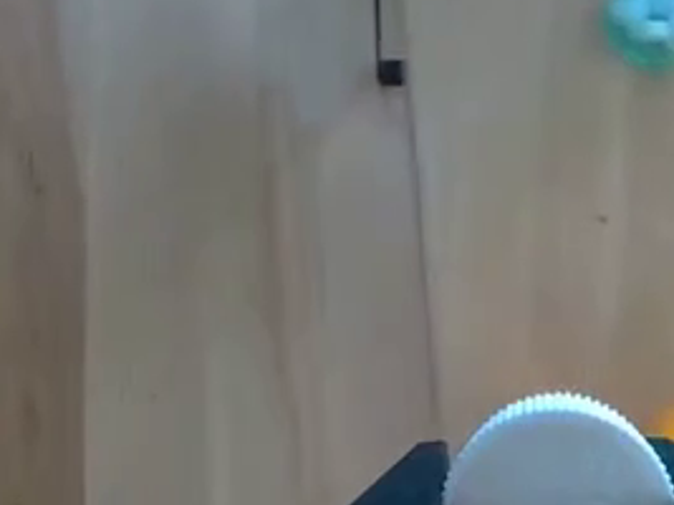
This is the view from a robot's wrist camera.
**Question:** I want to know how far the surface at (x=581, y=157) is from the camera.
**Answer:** From the viewpoint of this photo, the surface at (x=581, y=157) is 17.3 cm away.

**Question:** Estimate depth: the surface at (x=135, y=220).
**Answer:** Seen from the camera, the surface at (x=135, y=220) lies at a depth of 33.3 cm.

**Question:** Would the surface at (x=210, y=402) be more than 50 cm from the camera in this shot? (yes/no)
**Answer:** no

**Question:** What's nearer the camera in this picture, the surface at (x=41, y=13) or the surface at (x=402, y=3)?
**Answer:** Looking at the surface at (x=41, y=13) and the surface at (x=402, y=3), the camera sits closer to the surface at (x=402, y=3).

